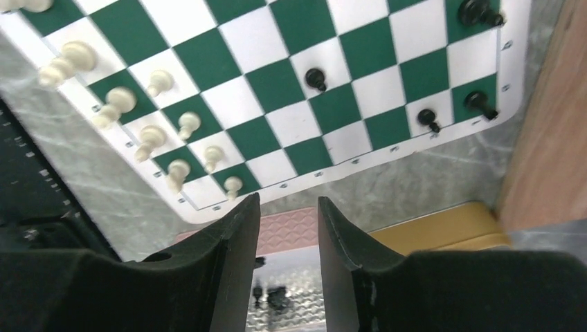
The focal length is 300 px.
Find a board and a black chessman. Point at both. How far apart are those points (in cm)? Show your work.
Board: pixel (402, 60), depth ≈ 22.5 cm
Black chessman: pixel (477, 99), depth ≈ 24.3 cm
Gap in the image plane ≈ 7.3 cm
Depth gap = 24.3 - 22.5 = 1.8 cm
Straight-line distance = √(gap in the image plane² + depth gap²) = √(7.3² + 1.8²) = 7.5 cm
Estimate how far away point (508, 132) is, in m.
0.277
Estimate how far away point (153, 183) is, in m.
0.283
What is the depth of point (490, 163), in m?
0.300
